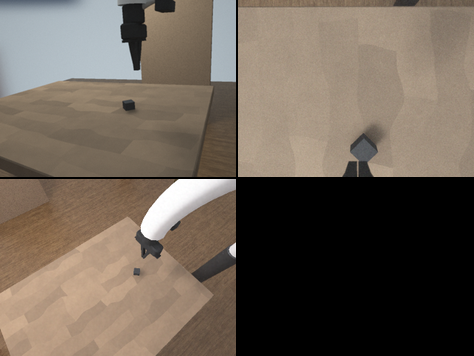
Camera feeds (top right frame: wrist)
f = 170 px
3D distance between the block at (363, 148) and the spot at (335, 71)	111 millimeters
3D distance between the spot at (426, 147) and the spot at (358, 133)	101 millimeters
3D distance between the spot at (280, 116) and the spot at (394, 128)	165 millimeters
